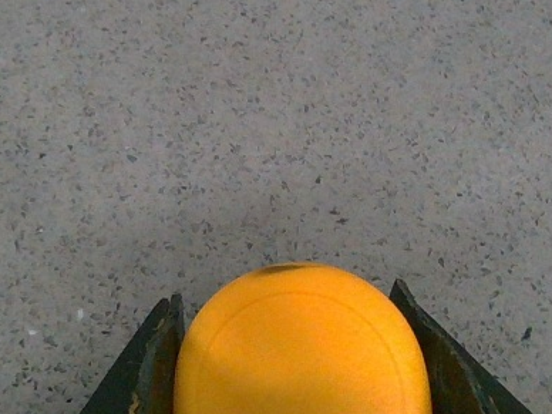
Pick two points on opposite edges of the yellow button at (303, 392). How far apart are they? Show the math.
Physical size: about 3.4 cm
Opposite edges: (175, 392), (428, 392)
Apparent size = 428 - 175 = 253 px
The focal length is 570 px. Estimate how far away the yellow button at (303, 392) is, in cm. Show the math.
Depth = focal length * physical size / apparent size = 570 * 3.4 / 253 = 7.7 cm
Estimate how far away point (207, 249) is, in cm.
19.2
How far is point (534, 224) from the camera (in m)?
0.21
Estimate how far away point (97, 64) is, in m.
0.22
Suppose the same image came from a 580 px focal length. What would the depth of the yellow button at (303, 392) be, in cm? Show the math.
Depth = focal length * physical size / apparent size = 580 * 3.4 / 253 = 7.8 cm
